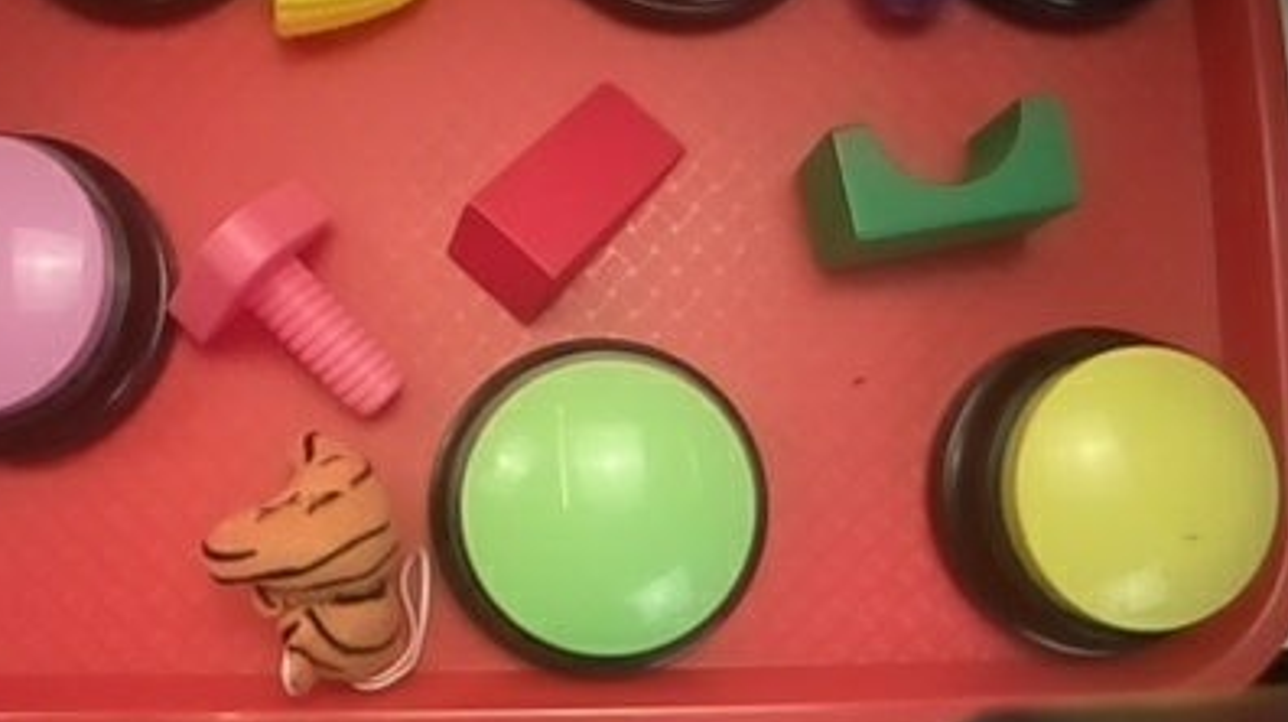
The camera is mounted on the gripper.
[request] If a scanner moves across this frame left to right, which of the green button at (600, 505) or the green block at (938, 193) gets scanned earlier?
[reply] the green button
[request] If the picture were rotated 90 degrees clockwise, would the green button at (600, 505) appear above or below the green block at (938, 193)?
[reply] above
